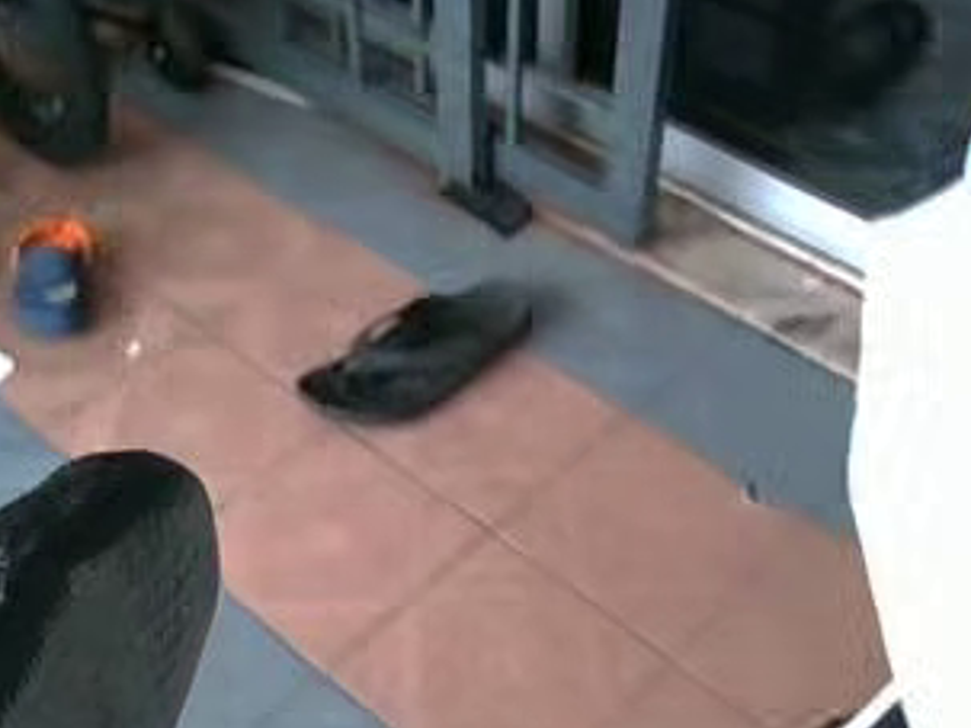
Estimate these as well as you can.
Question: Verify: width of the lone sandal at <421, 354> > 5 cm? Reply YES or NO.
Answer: YES

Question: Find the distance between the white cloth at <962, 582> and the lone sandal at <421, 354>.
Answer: Approximately 90.3 cm.

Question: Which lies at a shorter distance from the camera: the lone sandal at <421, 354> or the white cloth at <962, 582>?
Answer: The nearer one is the white cloth.

